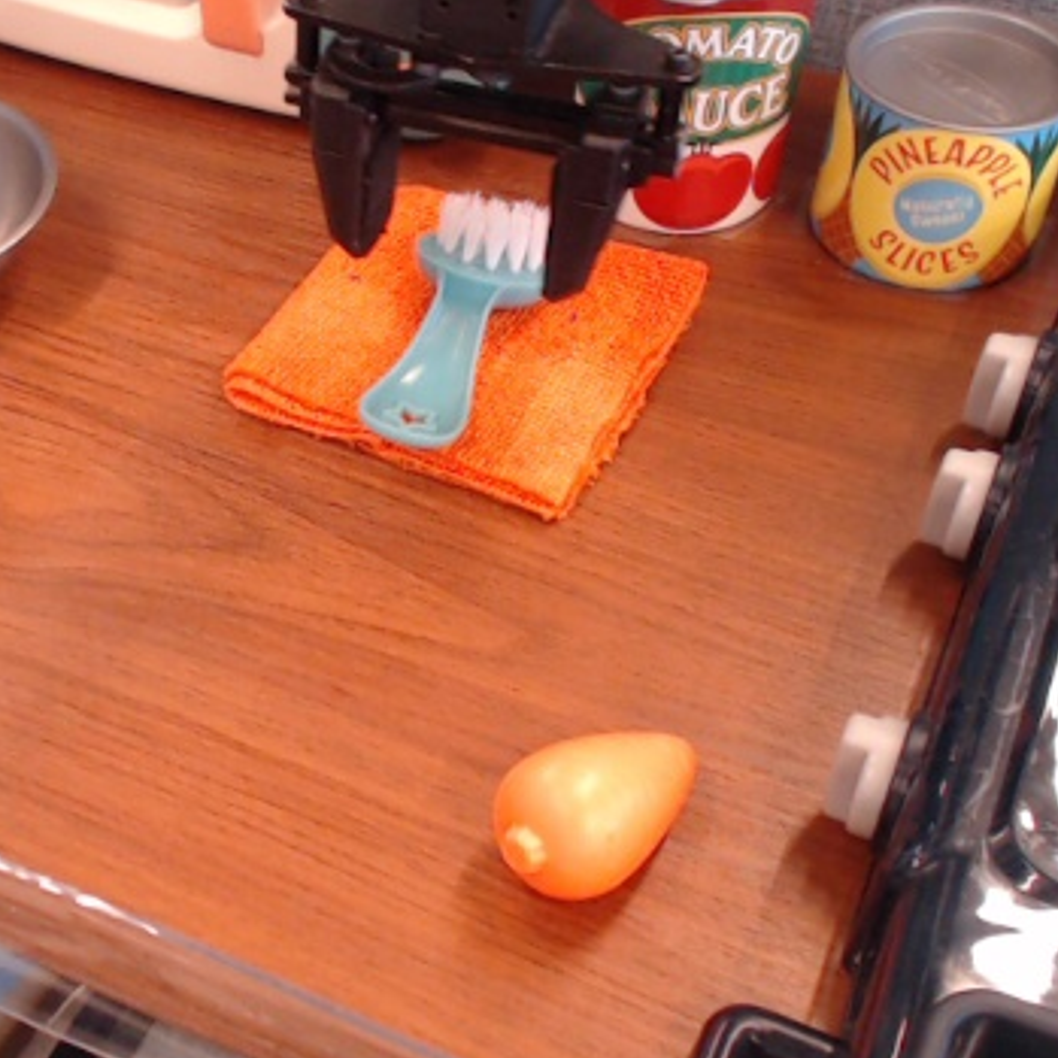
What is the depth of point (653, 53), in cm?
43.3
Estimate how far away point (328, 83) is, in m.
0.453
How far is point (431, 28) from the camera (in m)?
0.434
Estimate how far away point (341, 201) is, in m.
0.474
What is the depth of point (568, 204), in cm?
44.7
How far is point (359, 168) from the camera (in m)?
0.464
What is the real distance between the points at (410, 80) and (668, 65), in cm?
6.6
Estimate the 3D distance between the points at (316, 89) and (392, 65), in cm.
2.4
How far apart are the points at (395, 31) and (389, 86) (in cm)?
1.9
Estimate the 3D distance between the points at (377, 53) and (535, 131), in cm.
4.7
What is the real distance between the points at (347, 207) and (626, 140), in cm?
7.7
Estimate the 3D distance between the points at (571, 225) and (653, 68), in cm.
4.3
